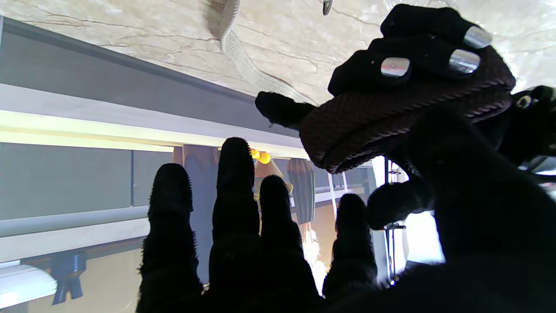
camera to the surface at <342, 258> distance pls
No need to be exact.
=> Approximately 11 centimetres.
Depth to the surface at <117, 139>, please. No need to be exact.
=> Approximately 35 centimetres.
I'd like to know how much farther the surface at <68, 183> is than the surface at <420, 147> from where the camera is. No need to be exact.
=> Approximately 23 centimetres.
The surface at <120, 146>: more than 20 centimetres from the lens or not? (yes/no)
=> Yes.
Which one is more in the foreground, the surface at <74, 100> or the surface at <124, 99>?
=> The surface at <74, 100>.
